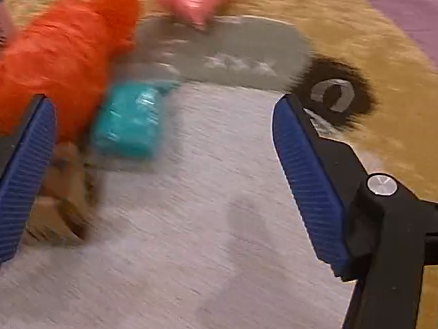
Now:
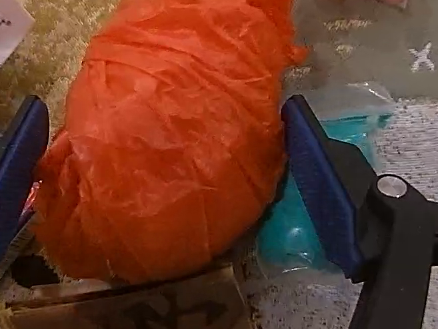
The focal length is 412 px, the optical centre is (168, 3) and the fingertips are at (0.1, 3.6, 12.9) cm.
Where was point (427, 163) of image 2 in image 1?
[205, 116]
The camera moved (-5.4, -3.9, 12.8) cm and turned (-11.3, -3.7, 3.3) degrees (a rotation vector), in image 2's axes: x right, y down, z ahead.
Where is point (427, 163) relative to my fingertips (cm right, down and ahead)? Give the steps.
Match in image 1: (205, 116)
Lens distortion: too large to triangulate
Estimated depth ~ 11.8 cm
Right of the camera ~ 9.3 cm
Down from the camera ~ 5.8 cm
From the fingertips = (right, down, depth) - fingertips = (9.3, 5.8, 11.8) - (0.1, 3.6, 12.9) = (9.2, 2.2, -1.1) cm
If I closed now, would that point be between the fingertips? no
